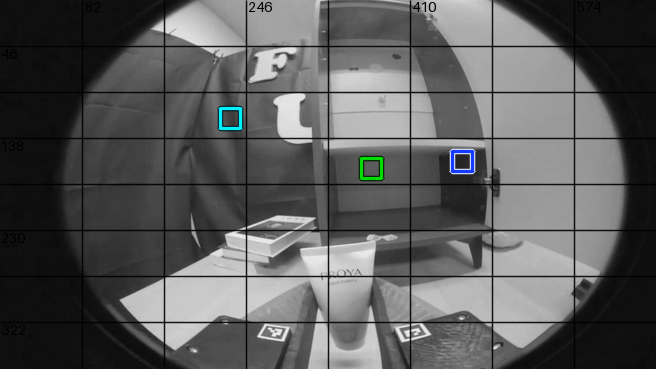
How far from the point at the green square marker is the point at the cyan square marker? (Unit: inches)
Somewhere around 33.8 inches.
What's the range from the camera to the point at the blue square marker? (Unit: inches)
Estimated at 16.5 inches.
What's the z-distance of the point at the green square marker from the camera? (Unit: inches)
Maybe 23.4 inches.
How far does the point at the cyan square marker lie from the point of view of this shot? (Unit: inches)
Roughly 36.0 inches from the viewpoint.
